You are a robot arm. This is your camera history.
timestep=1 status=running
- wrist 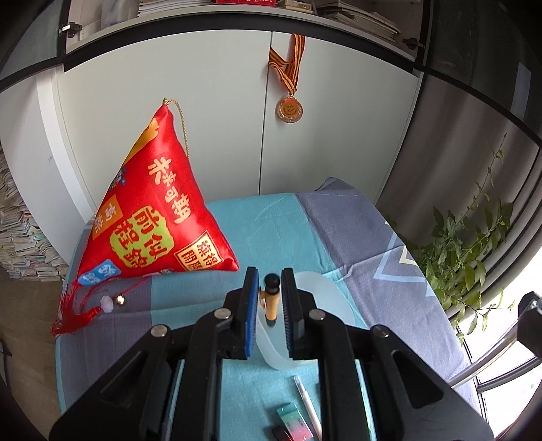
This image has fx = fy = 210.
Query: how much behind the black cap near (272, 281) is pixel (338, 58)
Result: Pixel (338, 58) sits deeper in the scene than the black cap near (272, 281), by 10.5 inches.
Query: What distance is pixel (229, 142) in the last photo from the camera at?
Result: From the lens, pixel (229, 142) in the last photo is about 19.1 inches away.
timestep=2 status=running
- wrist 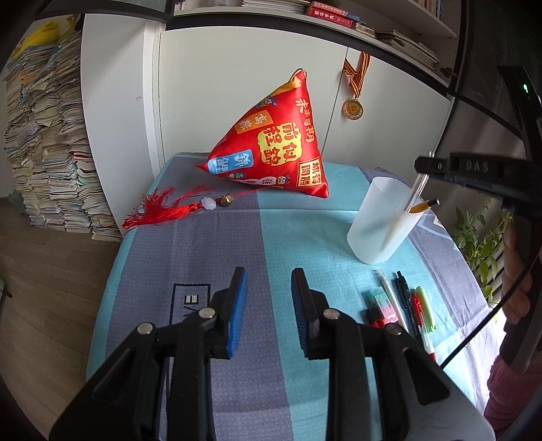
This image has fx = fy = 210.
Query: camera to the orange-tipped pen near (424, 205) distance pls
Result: The scene depth at the orange-tipped pen near (424, 205) is 7.6 inches.
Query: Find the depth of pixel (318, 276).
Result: Measured from the camera, pixel (318, 276) is 9.0 inches away.
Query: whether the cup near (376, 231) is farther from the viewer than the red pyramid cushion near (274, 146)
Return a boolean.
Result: false
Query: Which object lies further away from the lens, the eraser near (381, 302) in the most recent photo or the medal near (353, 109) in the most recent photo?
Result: From the camera's viewpoint, the farther of the eraser near (381, 302) in the most recent photo and the medal near (353, 109) in the most recent photo is the medal.
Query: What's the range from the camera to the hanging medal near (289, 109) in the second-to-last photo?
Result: Judging by eye, the hanging medal near (289, 109) in the second-to-last photo is 17.6 inches from the camera.
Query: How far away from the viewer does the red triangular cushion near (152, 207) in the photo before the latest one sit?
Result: Along the camera's viewing axis, the red triangular cushion near (152, 207) in the photo before the latest one is 6.7 inches out.
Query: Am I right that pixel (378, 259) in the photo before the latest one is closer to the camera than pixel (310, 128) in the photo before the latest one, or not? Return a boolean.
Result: true
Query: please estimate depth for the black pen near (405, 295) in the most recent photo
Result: The range from the camera to the black pen near (405, 295) in the most recent photo is 8.3 inches.
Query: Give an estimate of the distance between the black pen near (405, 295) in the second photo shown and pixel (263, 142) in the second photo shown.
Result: The straight-line distance between the black pen near (405, 295) in the second photo shown and pixel (263, 142) in the second photo shown is 10.6 inches.
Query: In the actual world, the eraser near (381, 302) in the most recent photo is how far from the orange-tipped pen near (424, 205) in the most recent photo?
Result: The Euclidean distance from the eraser near (381, 302) in the most recent photo to the orange-tipped pen near (424, 205) in the most recent photo measures 4.8 inches.
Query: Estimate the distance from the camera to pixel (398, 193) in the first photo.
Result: Judging by eye, pixel (398, 193) in the first photo is 30.2 inches from the camera.
